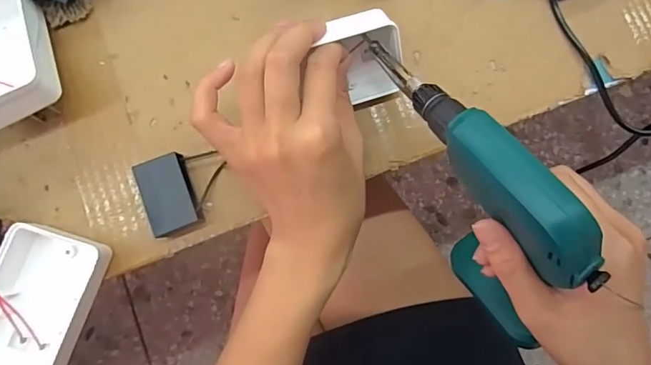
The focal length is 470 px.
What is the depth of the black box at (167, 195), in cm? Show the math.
Edges: (155, 158), (180, 231)
Real span ≈ 5.1 cm
Apparent span = √((180 − 155)² + (231 − 158)²) = 77 px
Depth = focal length × real span ÷ apparent span = 470 × 5.1 ÷ 77 = 31.1 cm
